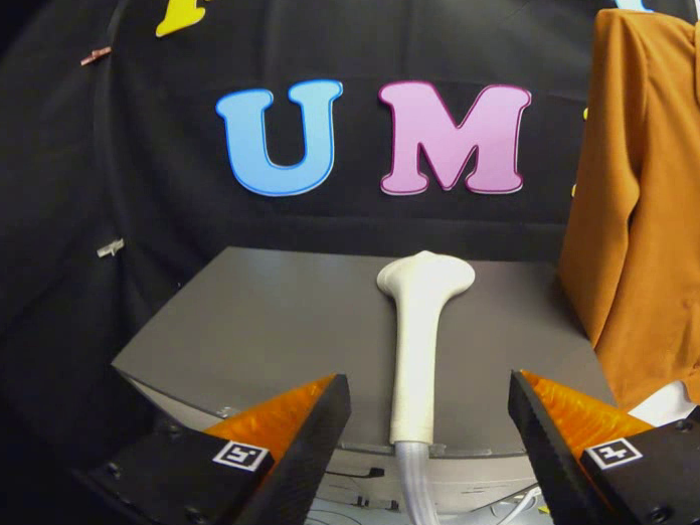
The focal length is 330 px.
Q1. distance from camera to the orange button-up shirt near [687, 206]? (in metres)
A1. Approx. 0.189 metres.

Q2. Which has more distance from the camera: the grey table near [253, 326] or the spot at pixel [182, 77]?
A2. The spot at pixel [182, 77].

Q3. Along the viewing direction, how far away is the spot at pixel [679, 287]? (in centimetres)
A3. Approx. 22.3 centimetres.

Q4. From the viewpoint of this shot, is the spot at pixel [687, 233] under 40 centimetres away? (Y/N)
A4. Y.

